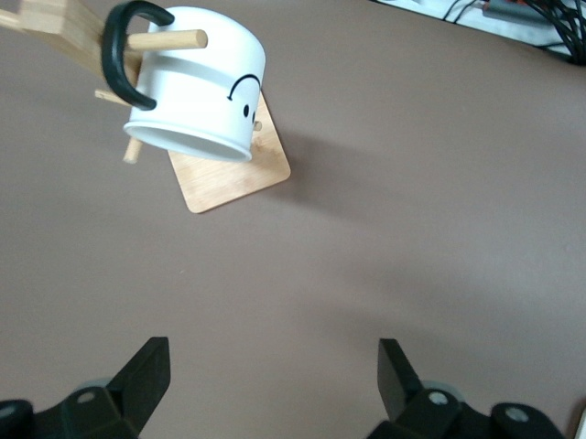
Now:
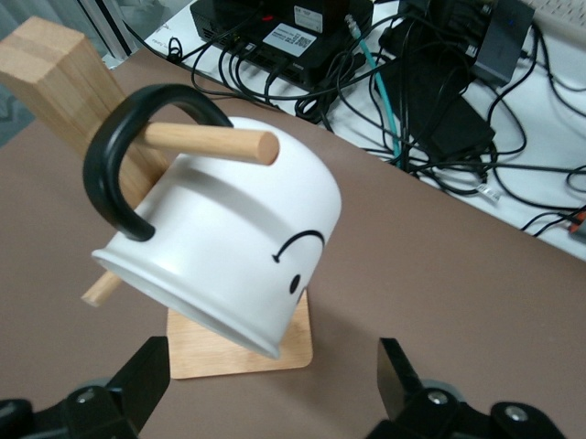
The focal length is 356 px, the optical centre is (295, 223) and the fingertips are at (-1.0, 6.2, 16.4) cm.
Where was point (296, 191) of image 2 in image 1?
[228, 52]
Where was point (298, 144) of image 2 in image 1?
[220, 17]
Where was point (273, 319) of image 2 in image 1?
[238, 133]
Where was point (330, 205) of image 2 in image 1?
[255, 54]
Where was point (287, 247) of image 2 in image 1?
[234, 89]
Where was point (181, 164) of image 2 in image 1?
[152, 54]
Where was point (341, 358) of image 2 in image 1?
[312, 165]
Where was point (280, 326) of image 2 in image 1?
[244, 138]
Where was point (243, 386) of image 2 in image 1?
[247, 204]
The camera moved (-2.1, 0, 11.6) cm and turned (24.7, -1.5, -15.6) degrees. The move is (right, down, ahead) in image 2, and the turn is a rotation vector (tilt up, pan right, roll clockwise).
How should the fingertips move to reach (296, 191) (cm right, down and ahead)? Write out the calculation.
Match in image 1: (228, 52)
Lens distortion: small
With the camera's turn undone = (228, 52) rotated by (-24.7, 1.5, 15.6) degrees = (268, 207)
Parallax in x = 268 − 296 = -28 px
Pixels from centre = 268 − 295 = -27 px
Depth = (focal length × move right − pixels from centre × move ahead) / parallax = (356 × (-2.1) − (-27) × 11.6) / (-28) = (-747.6 − (-313.2)) / (-28) = -434.4 / (-28) = 15.5 cm
Right of the camera = (x − centre x) × depth / focal length = (296 − 295) × 15.5 / 356 = 0.0 cm
Down from the camera = (y − centre y) × depth / focal length = (191 − 223) × 15.5 / 356 = -1.4 cm
Offset = (right, down, depth) − fingertips = (0.0, -1.4, 15.5) − (-1.0, 6.2, 16.4) = (1.0, -7.6, -0.9) cm
Would closing now pinch that exact spot? no
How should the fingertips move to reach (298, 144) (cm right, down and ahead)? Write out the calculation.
Match in image 1: (220, 17)
Lens distortion: small, but the shift is too small to rely on once the turn is undone
Depth ≈ 16.0 cm
Right of the camera = (x − centre x) × depth / focal length = (298 − 295) × 16.0 / 356 = 0.1 cm
Down from the camera = (y − centre y) × depth / focal length = (144 − 223) × 16.0 / 356 = -3.6 cm
Offset = (right, down, depth) − fingertips = (0.1, -3.6, 16.0) − (-1.0, 6.2, 16.4) = (1.1, -9.8, -0.4) cm
Would closing now pinch that exact spot? no
